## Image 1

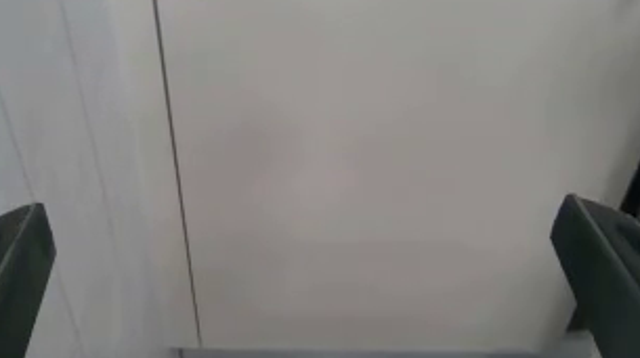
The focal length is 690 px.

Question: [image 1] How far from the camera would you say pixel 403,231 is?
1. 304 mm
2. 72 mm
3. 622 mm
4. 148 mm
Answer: 3

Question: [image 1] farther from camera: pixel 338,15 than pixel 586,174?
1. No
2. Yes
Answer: 1

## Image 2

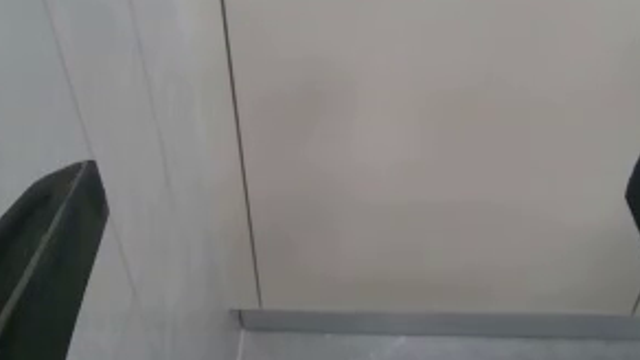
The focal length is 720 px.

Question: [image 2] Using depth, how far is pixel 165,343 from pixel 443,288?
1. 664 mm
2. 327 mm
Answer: 2

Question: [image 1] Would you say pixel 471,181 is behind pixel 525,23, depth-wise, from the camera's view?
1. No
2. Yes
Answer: 2

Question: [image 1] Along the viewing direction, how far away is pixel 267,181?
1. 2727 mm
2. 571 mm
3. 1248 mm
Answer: 2

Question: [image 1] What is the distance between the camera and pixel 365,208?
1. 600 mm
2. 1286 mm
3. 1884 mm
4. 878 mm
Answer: 1

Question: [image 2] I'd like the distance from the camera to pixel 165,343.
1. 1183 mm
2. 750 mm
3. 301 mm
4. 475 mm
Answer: 4

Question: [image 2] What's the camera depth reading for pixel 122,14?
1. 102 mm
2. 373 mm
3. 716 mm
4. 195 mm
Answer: 2

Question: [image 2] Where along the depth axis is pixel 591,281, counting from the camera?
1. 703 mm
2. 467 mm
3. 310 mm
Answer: 1

